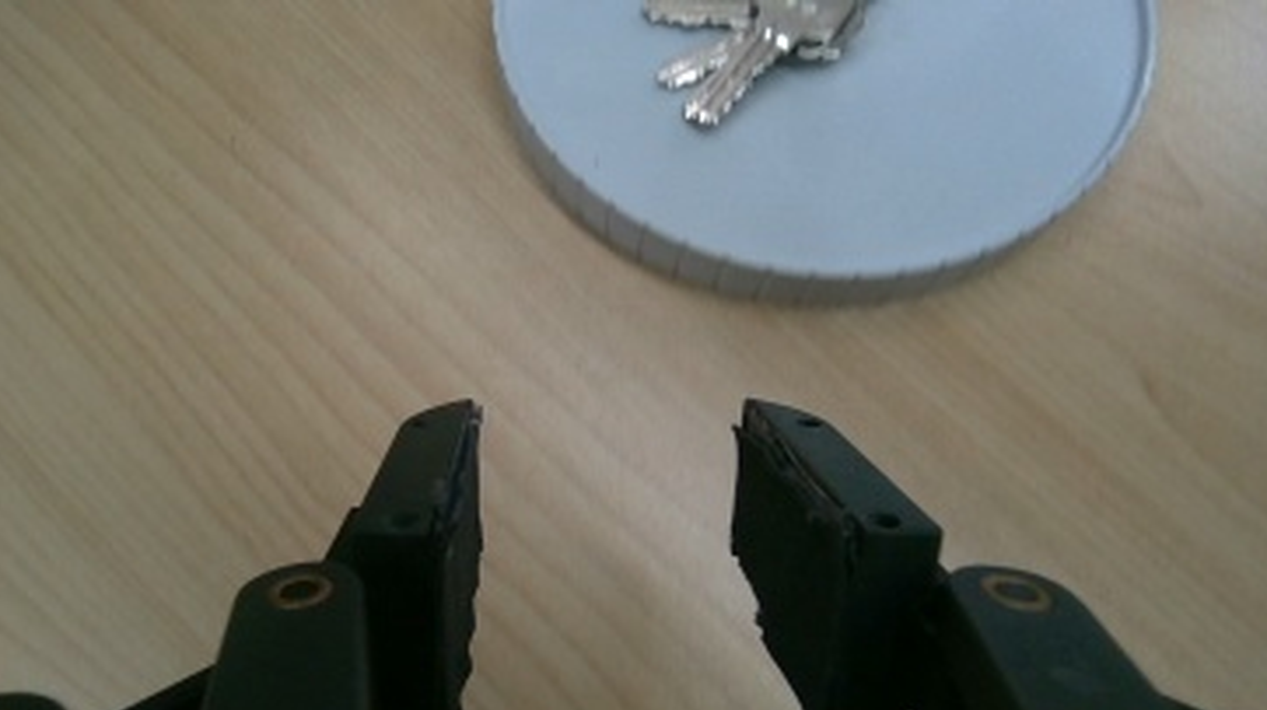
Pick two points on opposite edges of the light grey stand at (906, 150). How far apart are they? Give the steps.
Physical size ~ 14.4 cm
Opposite edges: (526, 150), (1121, 150)
Size in pixels = 1121 - 526 = 595 px
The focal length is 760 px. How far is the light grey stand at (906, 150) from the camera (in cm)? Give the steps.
Distance = focal length * physical size / size in pixels = 760 * 14.4 / 595 = 18.4 cm
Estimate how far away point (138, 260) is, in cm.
20.1
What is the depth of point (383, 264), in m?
0.20
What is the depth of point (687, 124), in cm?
19.0
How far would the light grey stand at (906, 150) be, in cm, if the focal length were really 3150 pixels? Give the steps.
Distance = focal length * physical size / size in pixels = 3150 * 14.4 / 595 = 76.2 cm
